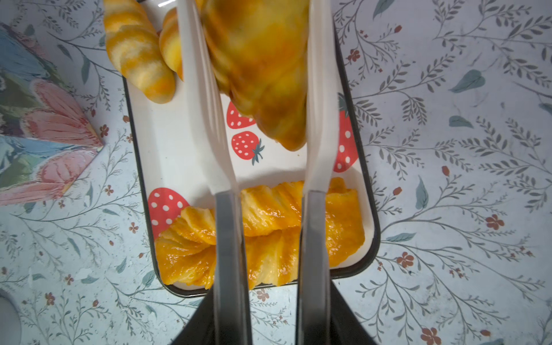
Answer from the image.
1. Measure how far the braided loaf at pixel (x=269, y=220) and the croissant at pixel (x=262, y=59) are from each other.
146 mm
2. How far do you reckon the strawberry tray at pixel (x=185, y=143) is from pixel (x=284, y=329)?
243 mm
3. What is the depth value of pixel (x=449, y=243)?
198 mm
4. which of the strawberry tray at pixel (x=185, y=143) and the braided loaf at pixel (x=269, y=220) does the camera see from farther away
the strawberry tray
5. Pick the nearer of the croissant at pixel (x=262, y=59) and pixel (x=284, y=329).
the croissant at pixel (x=262, y=59)
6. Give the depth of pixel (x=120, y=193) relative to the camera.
268 mm
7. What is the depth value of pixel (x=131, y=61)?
219 mm
